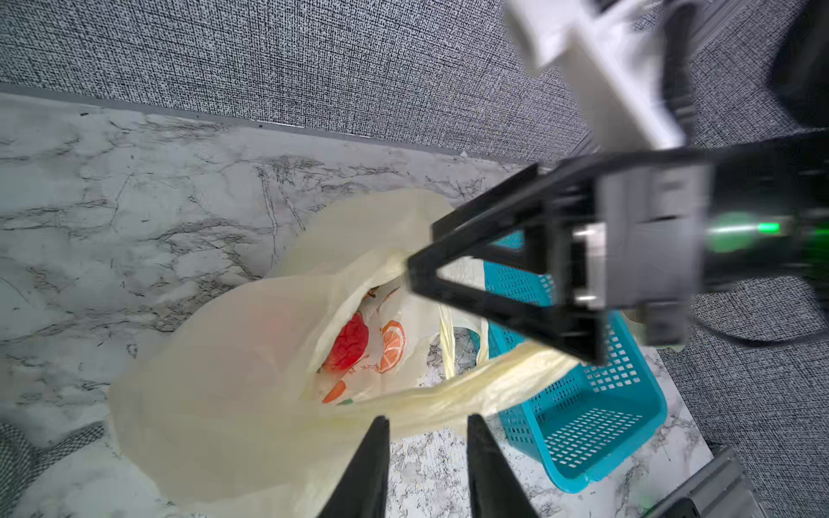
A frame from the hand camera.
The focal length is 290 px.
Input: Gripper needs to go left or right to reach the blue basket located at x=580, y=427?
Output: Confirmed: right.
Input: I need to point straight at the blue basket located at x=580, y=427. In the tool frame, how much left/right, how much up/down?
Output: Move 23.4 cm right and 31.3 cm down.
